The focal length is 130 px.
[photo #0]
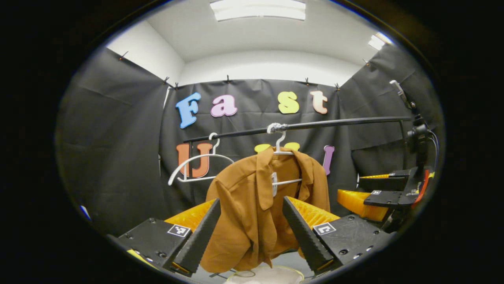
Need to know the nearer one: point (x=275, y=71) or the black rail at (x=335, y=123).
It's the black rail at (x=335, y=123).
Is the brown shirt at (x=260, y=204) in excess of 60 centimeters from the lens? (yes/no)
no
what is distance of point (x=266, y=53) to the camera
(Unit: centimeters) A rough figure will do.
I'd say 134 centimeters.
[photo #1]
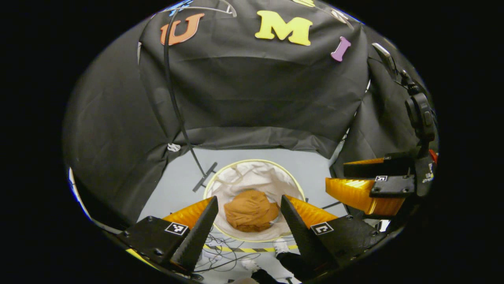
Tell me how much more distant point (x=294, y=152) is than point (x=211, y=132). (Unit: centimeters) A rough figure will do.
My estimate is 17 centimeters.
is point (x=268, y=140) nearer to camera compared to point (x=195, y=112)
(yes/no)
no
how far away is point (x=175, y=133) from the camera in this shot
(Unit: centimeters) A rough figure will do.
Maybe 92 centimeters.
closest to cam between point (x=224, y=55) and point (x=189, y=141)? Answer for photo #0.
Point (x=189, y=141), it seems.
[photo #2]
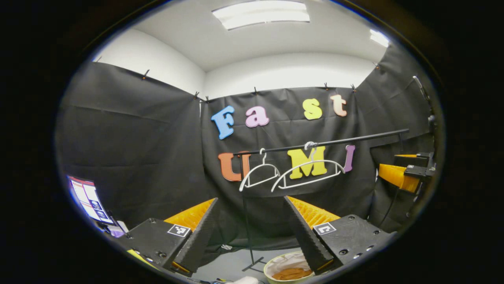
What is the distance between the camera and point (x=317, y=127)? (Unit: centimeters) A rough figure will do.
It's roughly 92 centimeters from the lens.
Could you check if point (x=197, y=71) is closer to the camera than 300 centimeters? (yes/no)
yes
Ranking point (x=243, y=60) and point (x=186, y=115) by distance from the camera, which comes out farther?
It would be point (x=243, y=60).
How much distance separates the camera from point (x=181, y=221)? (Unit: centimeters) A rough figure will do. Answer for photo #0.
Somewhere near 8 centimeters.
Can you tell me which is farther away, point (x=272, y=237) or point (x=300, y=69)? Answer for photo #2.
Probably point (x=300, y=69).
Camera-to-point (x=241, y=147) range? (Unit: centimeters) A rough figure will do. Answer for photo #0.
About 86 centimeters.
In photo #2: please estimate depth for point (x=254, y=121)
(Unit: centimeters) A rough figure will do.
Around 106 centimeters.
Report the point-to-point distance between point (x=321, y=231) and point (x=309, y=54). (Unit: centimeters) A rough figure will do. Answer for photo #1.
Estimated: 79 centimeters.
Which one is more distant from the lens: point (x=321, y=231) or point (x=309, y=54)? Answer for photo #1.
Point (x=309, y=54), I'd say.
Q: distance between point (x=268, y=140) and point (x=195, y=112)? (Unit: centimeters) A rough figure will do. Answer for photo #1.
Somewhere around 62 centimeters.
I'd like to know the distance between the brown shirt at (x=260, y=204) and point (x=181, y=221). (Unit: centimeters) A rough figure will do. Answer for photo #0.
About 22 centimeters.
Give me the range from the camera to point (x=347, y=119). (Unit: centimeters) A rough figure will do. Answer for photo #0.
25 centimeters or so.
